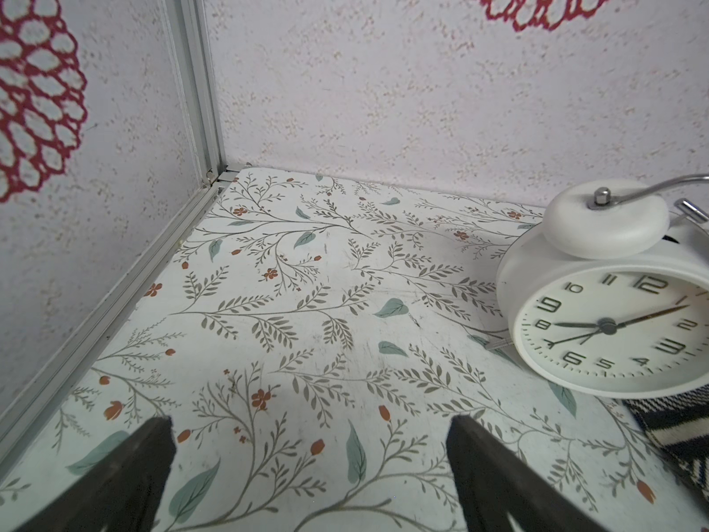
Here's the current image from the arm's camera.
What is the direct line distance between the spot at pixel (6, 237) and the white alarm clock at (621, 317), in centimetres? 41.3 cm
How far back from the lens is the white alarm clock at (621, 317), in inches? 7.7 in
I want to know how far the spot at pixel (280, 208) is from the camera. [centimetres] 35.1 cm
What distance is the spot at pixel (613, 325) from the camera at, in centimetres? 19.8 cm
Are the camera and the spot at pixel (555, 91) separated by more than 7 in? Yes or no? Yes
